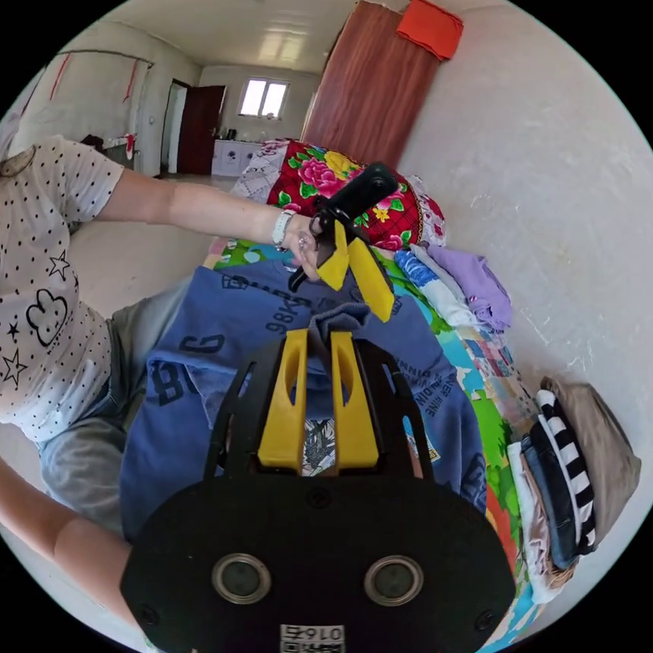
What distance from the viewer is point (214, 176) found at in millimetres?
3455

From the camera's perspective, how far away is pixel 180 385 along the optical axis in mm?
259

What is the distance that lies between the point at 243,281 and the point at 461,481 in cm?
59.1

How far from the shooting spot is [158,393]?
24.0 cm

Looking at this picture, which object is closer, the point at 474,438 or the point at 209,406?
the point at 209,406

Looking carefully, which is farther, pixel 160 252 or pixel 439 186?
pixel 160 252

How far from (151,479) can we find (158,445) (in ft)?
0.153

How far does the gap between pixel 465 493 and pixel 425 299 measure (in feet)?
2.079

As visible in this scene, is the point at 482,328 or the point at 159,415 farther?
the point at 482,328

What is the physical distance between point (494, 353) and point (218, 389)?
35.37 inches

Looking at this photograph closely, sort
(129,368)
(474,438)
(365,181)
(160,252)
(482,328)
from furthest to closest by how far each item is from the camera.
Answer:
(160,252)
(482,328)
(129,368)
(474,438)
(365,181)

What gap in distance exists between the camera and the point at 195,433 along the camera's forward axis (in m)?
0.223

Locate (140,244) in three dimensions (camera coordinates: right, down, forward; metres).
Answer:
(-1.826, -0.831, 1.531)

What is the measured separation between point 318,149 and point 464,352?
1176mm

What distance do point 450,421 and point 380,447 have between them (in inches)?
15.23

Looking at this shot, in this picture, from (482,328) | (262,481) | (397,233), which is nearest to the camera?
(262,481)

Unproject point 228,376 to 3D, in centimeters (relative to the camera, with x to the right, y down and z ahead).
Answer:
(-13.5, 6.9, 27.1)

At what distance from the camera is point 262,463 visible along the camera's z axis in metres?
0.057

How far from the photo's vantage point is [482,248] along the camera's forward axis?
826 mm

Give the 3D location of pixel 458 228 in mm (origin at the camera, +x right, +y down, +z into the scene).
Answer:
(709, -525, 955)

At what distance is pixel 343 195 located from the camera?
233mm

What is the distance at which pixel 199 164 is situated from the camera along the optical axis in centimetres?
319.5

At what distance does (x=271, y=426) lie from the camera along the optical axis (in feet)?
0.219
